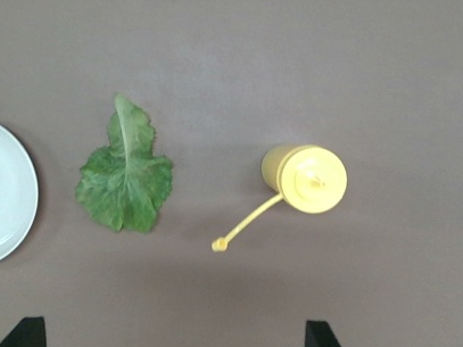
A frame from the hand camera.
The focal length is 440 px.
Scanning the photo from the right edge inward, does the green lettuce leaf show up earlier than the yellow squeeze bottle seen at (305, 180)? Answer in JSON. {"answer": "no"}
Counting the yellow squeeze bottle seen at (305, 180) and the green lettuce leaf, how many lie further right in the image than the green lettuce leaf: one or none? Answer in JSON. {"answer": "one"}
